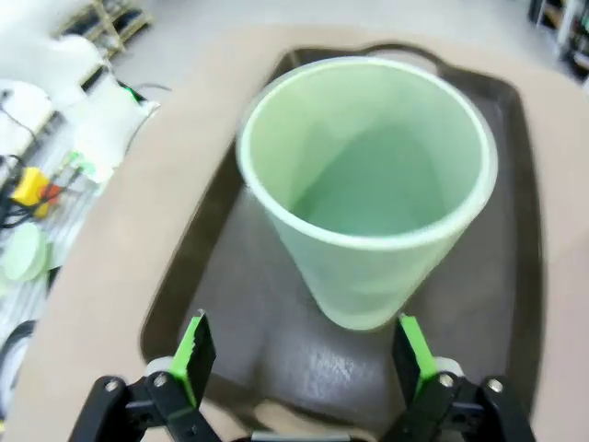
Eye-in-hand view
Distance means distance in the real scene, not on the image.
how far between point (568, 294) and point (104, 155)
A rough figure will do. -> About 65 centimeters apart.
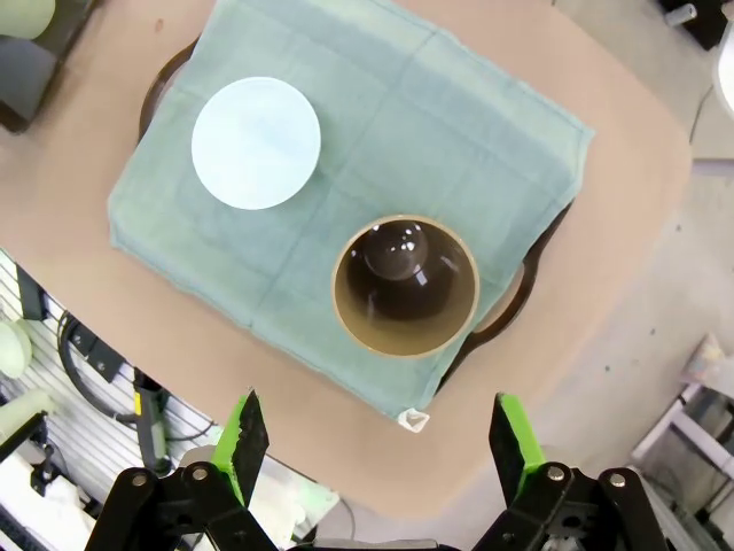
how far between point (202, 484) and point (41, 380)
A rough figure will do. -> About 82 centimeters apart.
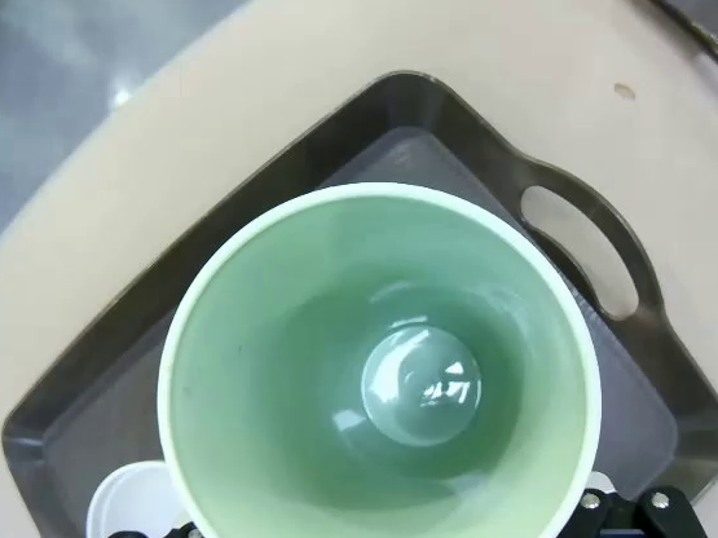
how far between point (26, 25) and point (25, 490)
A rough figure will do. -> About 197 centimeters apart.
